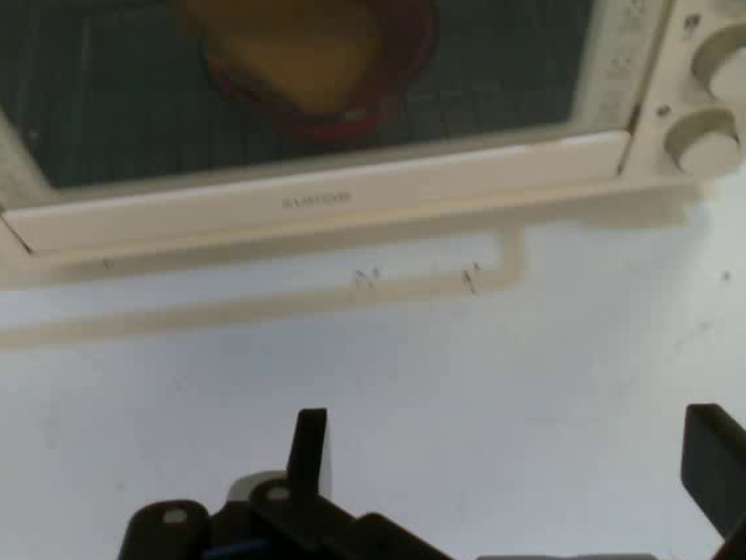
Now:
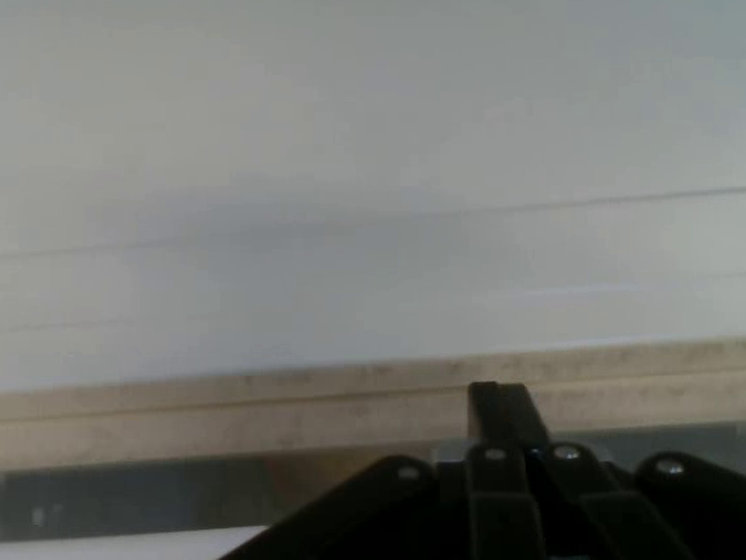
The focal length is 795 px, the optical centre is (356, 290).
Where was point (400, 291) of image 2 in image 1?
out of view
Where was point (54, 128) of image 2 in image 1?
out of view
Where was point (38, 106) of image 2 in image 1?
out of view
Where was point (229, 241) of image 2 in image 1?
out of view
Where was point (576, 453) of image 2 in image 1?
on the gripper
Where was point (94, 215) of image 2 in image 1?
out of view
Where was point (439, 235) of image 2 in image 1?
out of view
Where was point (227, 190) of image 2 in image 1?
out of view
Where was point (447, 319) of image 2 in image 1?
out of view
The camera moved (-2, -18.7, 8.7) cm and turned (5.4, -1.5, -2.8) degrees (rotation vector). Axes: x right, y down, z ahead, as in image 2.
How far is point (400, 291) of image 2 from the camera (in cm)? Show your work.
In image 1: out of view, so can't triangulate
Estimated depth ≈ 25.3 cm
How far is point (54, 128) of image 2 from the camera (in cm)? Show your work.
In image 1: out of view, so can't triangulate
Estimated depth ≈ 31.8 cm
